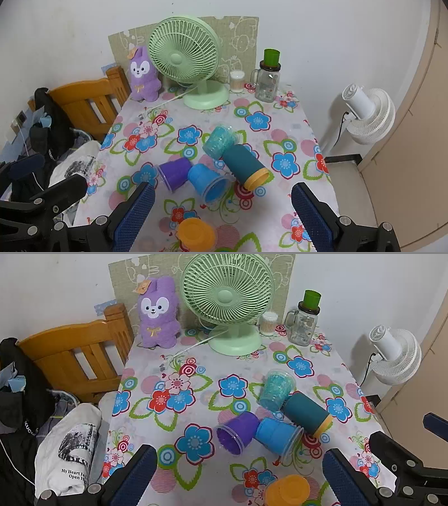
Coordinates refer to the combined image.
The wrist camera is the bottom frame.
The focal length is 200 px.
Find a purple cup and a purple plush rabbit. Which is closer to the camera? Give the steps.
Purple cup: pixel (238, 432), depth: about 35.7 cm
Purple plush rabbit: pixel (157, 312), depth: about 52.3 cm
Comparison: 35.7 < 52.3
Closer: purple cup
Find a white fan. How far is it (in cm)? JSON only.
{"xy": [395, 354], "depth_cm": 67.0}
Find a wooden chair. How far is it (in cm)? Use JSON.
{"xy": [74, 354], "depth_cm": 61.6}
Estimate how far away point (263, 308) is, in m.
0.455
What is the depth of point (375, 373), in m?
0.770
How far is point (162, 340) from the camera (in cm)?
57.8
